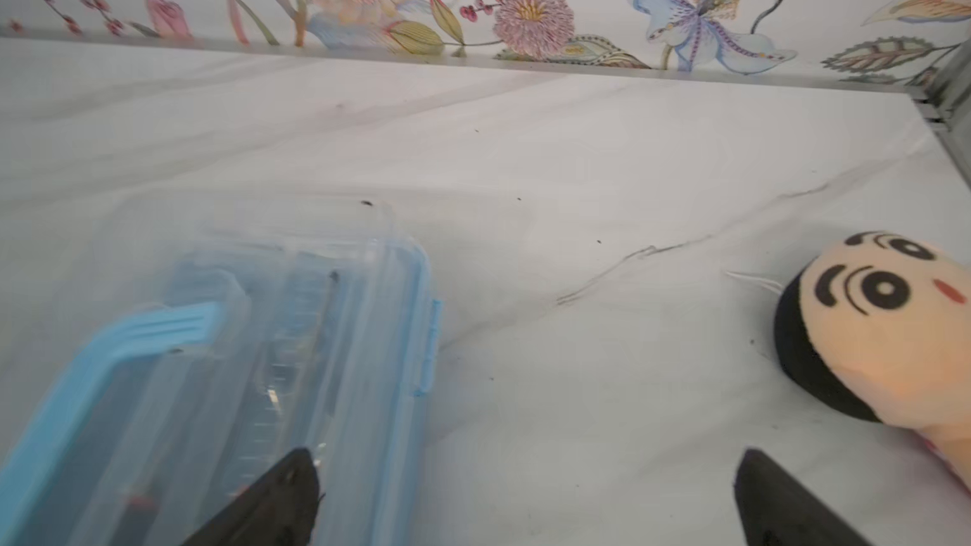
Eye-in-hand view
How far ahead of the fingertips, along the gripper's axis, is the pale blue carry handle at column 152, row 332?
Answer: Estimated 0.077 m.
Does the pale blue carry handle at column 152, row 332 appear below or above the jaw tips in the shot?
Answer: In the shot, the pale blue carry handle at column 152, row 332 is above the jaw tips.
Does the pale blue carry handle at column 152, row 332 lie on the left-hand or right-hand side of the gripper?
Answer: Confirmed: left.
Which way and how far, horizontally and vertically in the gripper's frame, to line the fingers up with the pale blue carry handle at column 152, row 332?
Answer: Shift 0.147 m left and 0.023 m down.
